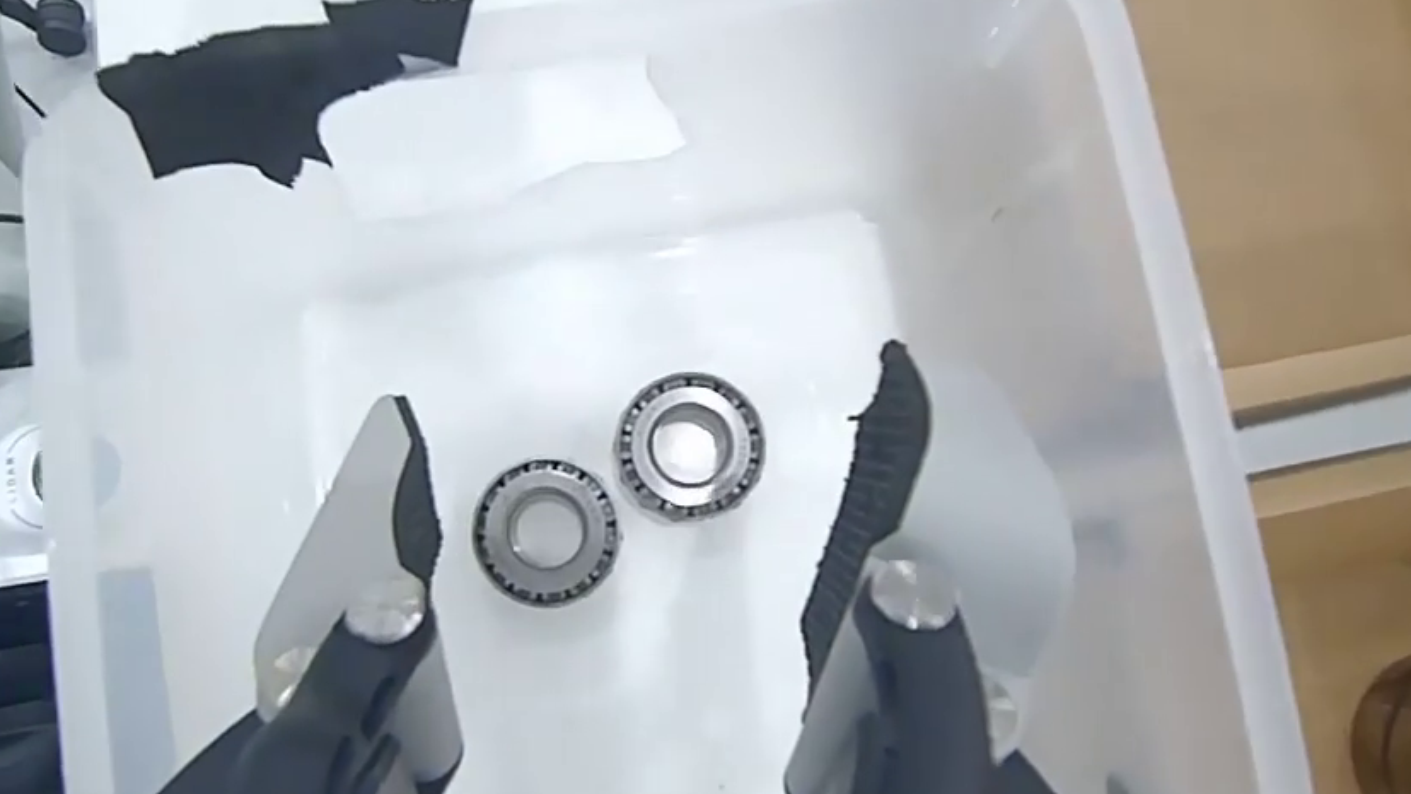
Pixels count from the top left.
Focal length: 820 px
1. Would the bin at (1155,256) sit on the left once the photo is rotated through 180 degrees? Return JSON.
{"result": "yes"}
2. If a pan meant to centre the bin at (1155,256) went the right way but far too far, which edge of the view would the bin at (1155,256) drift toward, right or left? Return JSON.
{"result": "left"}
